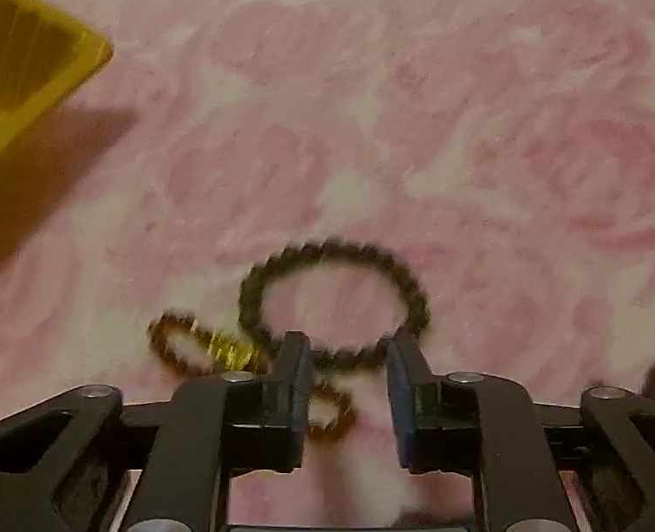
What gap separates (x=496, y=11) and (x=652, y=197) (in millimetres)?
219

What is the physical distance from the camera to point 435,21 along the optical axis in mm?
412

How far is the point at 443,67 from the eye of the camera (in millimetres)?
364

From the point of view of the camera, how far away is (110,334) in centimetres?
23.2

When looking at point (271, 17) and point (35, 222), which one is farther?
point (271, 17)

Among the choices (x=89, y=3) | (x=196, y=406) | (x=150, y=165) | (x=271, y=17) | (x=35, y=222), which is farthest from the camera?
(x=89, y=3)

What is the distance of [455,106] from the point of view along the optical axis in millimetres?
330

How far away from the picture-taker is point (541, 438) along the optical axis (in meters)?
0.079

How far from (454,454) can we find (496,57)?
0.326 metres

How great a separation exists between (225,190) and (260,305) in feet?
0.249

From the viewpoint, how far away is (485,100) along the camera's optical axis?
0.332 meters

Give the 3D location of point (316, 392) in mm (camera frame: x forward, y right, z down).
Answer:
(210, -4, 42)

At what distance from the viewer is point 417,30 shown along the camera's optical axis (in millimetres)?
402

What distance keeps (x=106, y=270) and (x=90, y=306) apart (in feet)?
0.065

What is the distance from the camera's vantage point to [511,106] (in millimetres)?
325

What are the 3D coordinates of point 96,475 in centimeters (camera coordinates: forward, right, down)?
(7.7, -3.0, 2.7)

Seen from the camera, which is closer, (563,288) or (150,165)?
(563,288)

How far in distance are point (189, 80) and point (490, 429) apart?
33.4 cm

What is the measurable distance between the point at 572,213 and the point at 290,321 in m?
0.128

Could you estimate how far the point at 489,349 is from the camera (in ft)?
0.711

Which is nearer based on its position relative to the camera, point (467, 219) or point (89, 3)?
point (467, 219)

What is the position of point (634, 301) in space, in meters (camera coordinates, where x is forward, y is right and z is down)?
(0.223, 0.114, 0.016)

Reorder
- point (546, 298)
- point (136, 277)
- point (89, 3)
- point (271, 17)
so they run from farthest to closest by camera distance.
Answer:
point (89, 3) > point (271, 17) > point (136, 277) > point (546, 298)
